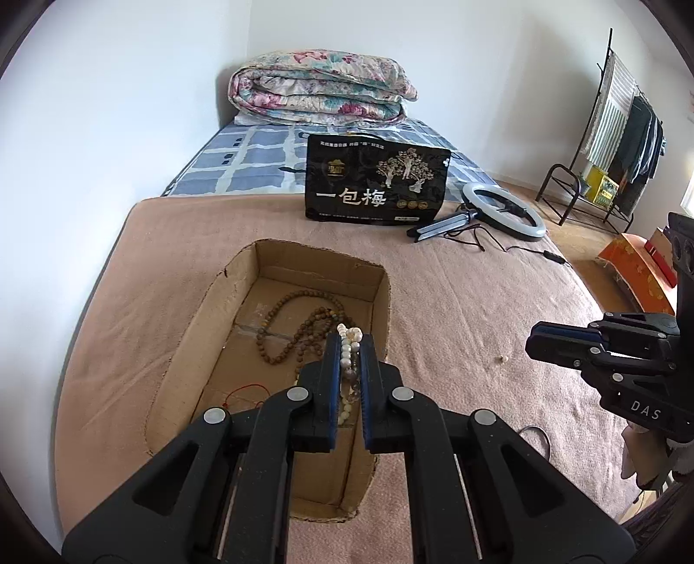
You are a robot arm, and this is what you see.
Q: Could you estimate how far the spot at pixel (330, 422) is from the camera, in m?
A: Its depth is about 0.07 m.
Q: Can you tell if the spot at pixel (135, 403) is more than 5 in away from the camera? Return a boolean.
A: True
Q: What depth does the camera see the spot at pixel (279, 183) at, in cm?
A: About 54 cm from the camera.
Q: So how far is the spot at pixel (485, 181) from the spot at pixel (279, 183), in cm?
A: 67 cm or so.
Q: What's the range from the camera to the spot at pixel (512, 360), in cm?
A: I'd say 30 cm.
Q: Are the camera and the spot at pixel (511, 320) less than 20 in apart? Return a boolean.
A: True
